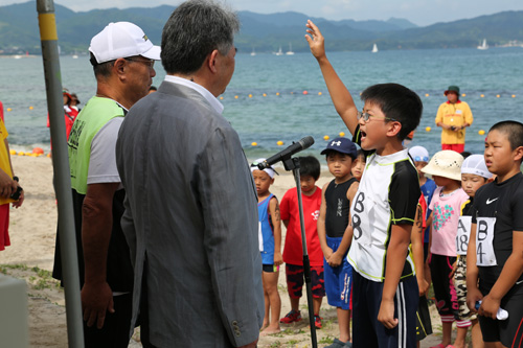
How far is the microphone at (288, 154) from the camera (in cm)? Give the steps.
Edge pixels: (259, 168), (313, 137)
Actual span across the line of sight ≈ 35.2 cm
Span in the image = √((313 − 259)² + (168 − 137)²) = 62 px
Focal length ≈ 610 px
Depth = focal length × actual span ÷ span in the image = 610 × 35.2 ÷ 62 = 346.3 cm
